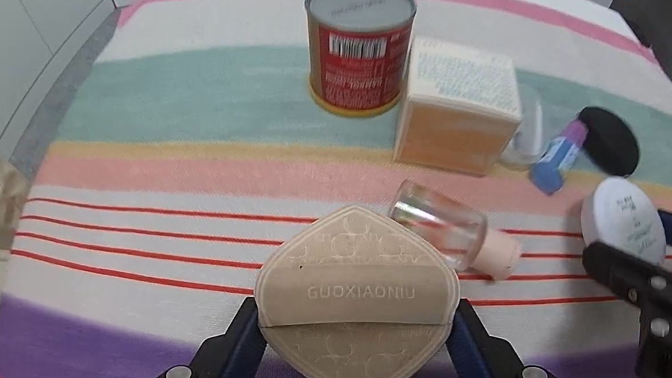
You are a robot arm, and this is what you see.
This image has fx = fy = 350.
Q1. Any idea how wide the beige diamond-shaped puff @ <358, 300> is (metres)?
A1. 0.062 m

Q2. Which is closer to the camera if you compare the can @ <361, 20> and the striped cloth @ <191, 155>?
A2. The nearer one is the can.

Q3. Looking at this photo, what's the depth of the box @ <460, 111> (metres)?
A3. It's roughly 0.139 m from the lens.

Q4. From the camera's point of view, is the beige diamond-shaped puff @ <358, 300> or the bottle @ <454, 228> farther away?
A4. I think the bottle.

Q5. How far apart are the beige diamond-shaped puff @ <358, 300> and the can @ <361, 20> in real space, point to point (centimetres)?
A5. Best guess: 12.3 cm.

